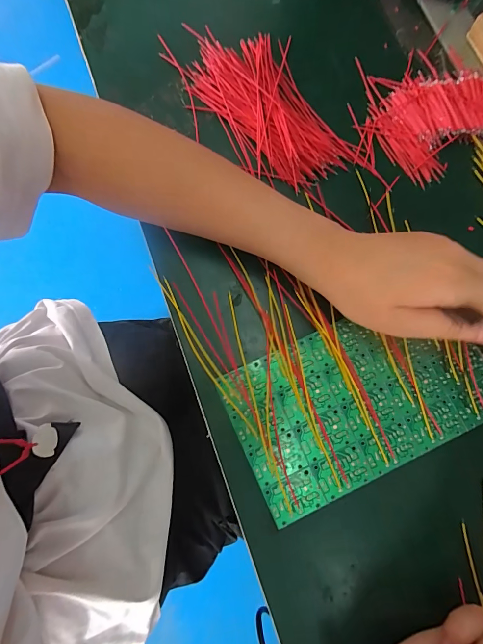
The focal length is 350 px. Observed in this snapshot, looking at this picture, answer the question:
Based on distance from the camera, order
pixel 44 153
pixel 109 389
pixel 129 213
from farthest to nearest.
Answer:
1. pixel 109 389
2. pixel 129 213
3. pixel 44 153

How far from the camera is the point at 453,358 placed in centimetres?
23.2

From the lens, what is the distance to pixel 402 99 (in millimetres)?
279

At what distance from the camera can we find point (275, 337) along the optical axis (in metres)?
0.24

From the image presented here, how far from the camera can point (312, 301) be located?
247mm

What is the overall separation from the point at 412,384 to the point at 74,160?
27.0cm

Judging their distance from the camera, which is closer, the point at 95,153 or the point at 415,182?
the point at 95,153

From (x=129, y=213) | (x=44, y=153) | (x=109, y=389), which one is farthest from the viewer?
(x=109, y=389)

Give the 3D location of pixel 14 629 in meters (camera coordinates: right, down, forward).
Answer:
(-0.132, 0.181, 0.217)

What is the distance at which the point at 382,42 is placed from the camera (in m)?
0.29

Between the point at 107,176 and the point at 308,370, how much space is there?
0.19m

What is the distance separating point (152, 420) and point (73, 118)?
0.28m

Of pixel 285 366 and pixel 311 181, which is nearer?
pixel 285 366

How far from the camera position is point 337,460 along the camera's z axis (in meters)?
0.23

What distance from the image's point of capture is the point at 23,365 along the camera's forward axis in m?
0.35

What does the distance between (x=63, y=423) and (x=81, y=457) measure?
38mm

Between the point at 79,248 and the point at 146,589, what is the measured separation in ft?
1.46

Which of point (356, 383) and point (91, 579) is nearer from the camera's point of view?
point (356, 383)

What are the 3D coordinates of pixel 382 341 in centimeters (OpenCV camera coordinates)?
(10.0, 1.3, 23.7)

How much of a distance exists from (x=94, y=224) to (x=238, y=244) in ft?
1.22

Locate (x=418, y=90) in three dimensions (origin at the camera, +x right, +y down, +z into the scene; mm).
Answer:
(149, -194, 277)

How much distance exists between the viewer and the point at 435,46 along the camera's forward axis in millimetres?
291

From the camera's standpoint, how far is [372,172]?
27.3 centimetres
